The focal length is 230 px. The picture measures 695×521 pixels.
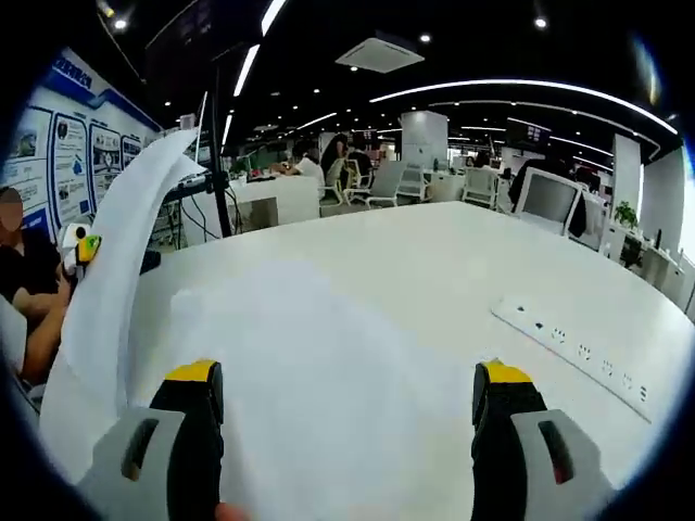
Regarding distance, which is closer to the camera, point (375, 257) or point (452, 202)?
point (375, 257)

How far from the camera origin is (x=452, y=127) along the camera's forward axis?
510.1cm

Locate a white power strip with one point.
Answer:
(576, 353)

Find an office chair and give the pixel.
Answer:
[548,198]

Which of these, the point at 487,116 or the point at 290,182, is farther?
the point at 487,116

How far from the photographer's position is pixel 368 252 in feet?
1.198

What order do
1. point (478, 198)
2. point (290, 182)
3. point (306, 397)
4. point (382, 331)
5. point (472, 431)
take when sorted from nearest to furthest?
point (472, 431)
point (306, 397)
point (382, 331)
point (290, 182)
point (478, 198)

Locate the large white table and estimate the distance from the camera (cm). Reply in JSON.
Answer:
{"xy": [434, 250], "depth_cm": 37.0}

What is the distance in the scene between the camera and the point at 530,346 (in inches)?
6.12

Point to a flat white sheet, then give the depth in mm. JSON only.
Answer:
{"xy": [326, 369], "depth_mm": 161}

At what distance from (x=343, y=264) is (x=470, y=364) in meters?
0.220

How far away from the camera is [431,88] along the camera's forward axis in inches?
129.89

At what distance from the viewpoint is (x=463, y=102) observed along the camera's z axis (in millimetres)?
4015

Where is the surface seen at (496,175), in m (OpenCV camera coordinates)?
(2.240, -1.328, 2.717)

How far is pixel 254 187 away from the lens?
1695 millimetres

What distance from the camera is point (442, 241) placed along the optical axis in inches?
16.12

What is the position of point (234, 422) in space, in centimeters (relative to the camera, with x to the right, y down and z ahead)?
(-7.6, 10.6, 11.1)

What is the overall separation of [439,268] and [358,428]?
0.249 m

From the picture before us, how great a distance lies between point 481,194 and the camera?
288.3cm

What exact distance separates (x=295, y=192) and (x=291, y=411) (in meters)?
1.980

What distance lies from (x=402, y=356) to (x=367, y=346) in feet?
0.100
